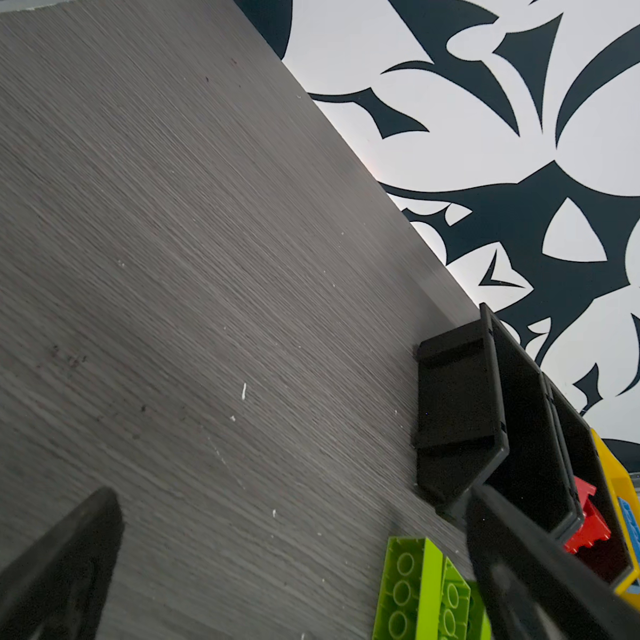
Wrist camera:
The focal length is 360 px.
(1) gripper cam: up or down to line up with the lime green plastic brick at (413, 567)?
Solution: down
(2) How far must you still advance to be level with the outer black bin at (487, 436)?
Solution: 13.6 centimeters
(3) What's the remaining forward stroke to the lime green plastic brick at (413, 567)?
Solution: 7.4 centimeters
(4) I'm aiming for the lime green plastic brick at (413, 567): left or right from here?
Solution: right
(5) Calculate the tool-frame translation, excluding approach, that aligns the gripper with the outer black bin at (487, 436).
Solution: right 15.1 centimeters and down 11.4 centimeters
